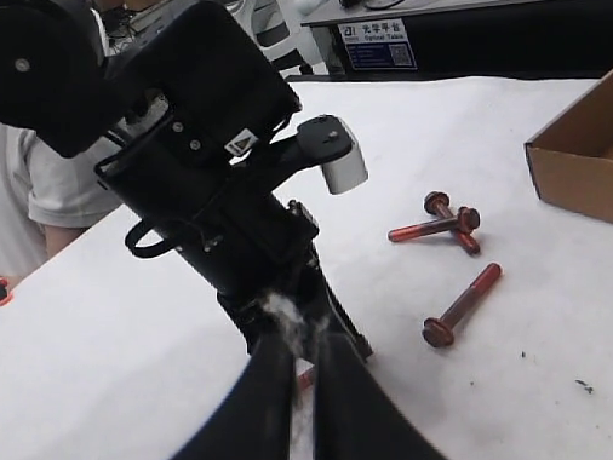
Query: What's the spatial distance between the spot at column 453, row 142 and the spot at column 468, row 44? (in inches) A rough figure will do. Spell it out.
Result: Seven inches
Query: Any idea how far the spot at column 118, row 248 is from the spot at column 82, row 240? (in inches) A rough figure will do. Spell it out.
Result: Four inches
Query: Camera distance of the spot at column 453, row 142? (in inches) A rough figure will do. Spell it out.
Result: Twenty-one inches
Query: The spot at column 468, row 44 — depth? (in inches) A rough figure will do. Spell it out.
Result: Twenty-six inches
Query: what's the real distance the spot at column 597, row 430 to the spot at column 298, row 233
(in inches) A rough figure will do. Spell it out.
Result: Seven inches
Query: distance from camera to the spot at column 82, row 240? (in inches) A rough figure will do. Spell it out.
Result: Twenty-nine inches
